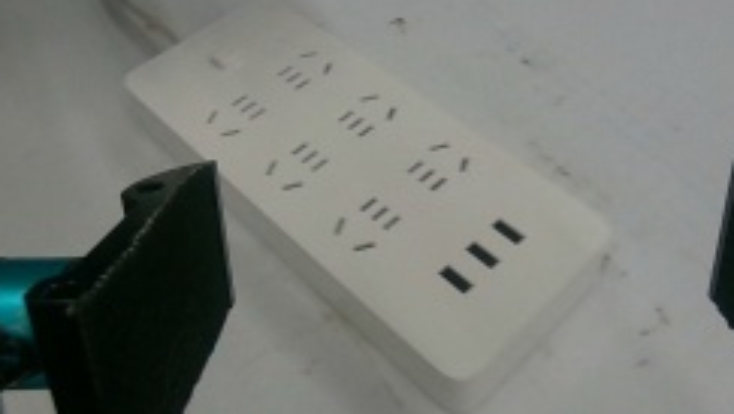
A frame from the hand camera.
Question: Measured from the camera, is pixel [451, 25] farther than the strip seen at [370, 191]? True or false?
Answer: true

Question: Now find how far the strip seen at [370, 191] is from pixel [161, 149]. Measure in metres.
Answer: 0.121 m

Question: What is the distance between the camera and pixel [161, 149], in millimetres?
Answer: 322 mm

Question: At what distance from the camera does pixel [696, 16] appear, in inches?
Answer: 13.6 in

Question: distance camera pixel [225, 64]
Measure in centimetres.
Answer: 30.9 cm

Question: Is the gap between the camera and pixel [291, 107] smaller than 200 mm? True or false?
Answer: false

